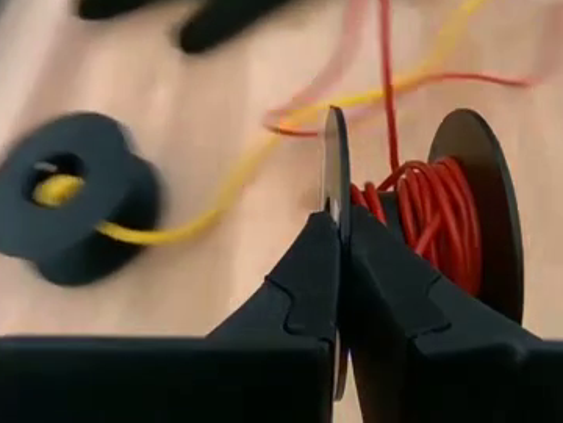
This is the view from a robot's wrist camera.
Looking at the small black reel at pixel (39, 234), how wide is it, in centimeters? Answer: 5.8 cm.
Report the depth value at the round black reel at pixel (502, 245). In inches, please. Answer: 4.5 in.
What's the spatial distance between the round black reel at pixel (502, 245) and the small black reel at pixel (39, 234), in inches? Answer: 6.4 in.
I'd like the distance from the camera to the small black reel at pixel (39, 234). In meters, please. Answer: 0.189 m.
